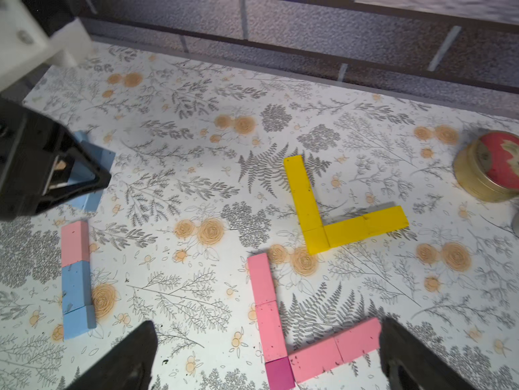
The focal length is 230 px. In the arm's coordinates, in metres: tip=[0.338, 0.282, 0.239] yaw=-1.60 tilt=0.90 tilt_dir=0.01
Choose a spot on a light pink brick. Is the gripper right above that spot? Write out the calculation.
Light pink brick: at (73, 231)
Going straight down, the gripper lands at: (274, 321)
Offset right in the image ~ -0.302 m
Offset up in the image ~ 0.110 m
Image right, in the arm's axes = (cos(yaw), sin(yaw)) = (cos(-1.60), sin(-1.60)) = (-0.029, -1.000)
Image up, in the arm's axes = (-sin(yaw), cos(yaw)) = (1.000, -0.029)
Move = offset right * image right + offset up * image up = -0.302 * (-0.029, -1.000) + 0.110 * (1.000, -0.029) = (0.119, 0.299) m
Target = tip + move = (0.338, 0.282) + (0.119, 0.299) = (0.457, 0.581) m
Length of the move = sqrt(0.119**2 + 0.299**2) = 0.322 m
Lined up (within 0.02 m)? 0.322 >= 0.02, so no
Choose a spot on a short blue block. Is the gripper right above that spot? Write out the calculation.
Short blue block: at (80, 318)
Going straight down, the gripper lands at: (274, 321)
Offset right in the image ~ -0.254 m
Offset up in the image ~ 0.001 m
Image right, in the arm's axes = (cos(yaw), sin(yaw)) = (cos(-1.60), sin(-1.60)) = (-0.029, -1.000)
Image up, in the arm's axes = (-sin(yaw), cos(yaw)) = (1.000, -0.029)
Move = offset right * image right + offset up * image up = -0.254 * (-0.029, -1.000) + 0.001 * (1.000, -0.029) = (0.008, 0.254) m
Target = tip + move = (0.338, 0.282) + (0.008, 0.254) = (0.346, 0.536) m
Length of the move = sqrt(0.008**2 + 0.254**2) = 0.254 m
Lined up (within 0.02 m)? 0.254 >= 0.02, so no
